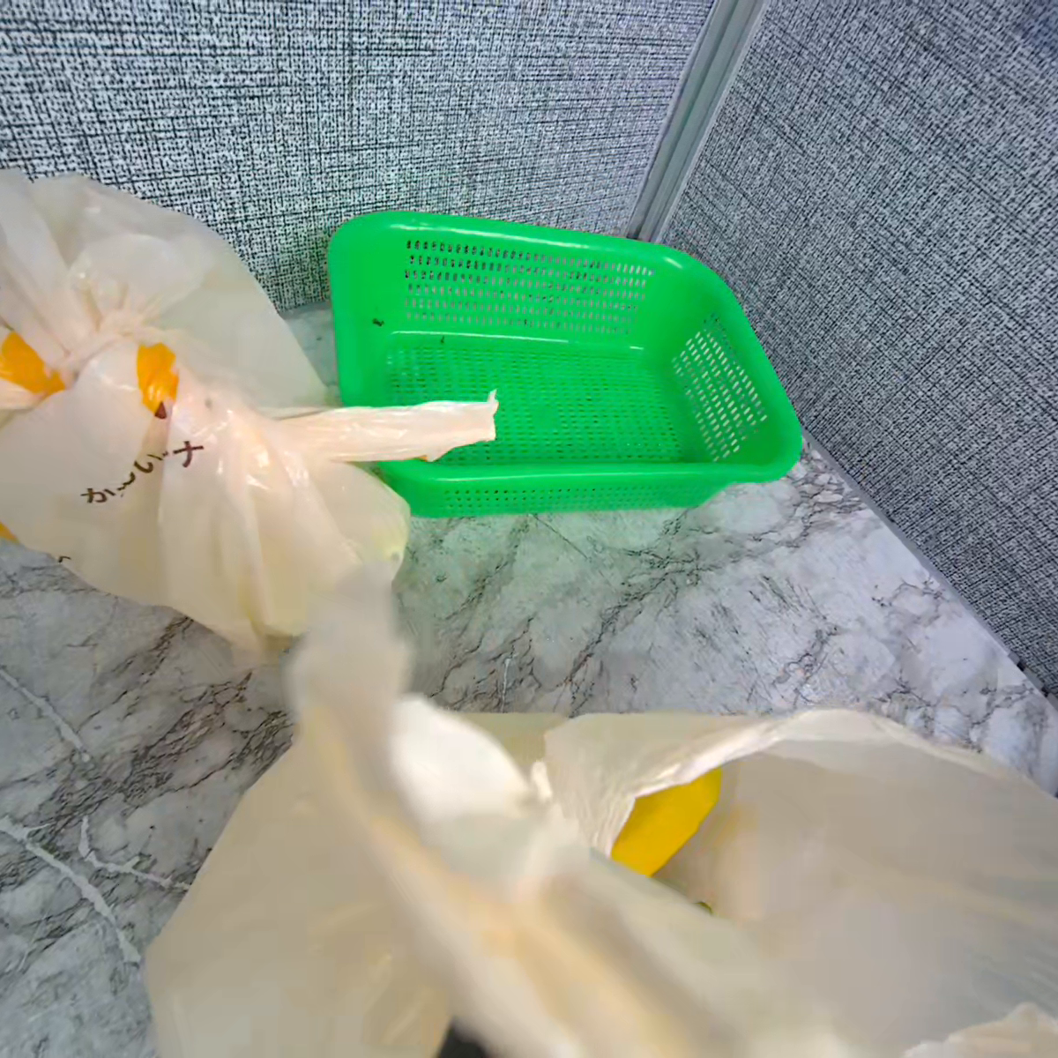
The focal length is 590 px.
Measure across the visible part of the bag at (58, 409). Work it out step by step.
Actual size: about 15.8 cm
Edge pixels: (13, 539), (133, 197)
Size in pixels = sqrt((133 - 13)^2 + (539 - 197)^2) = 362 px
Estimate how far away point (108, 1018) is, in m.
0.28
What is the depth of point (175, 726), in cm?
34.6
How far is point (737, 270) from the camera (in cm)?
71.4
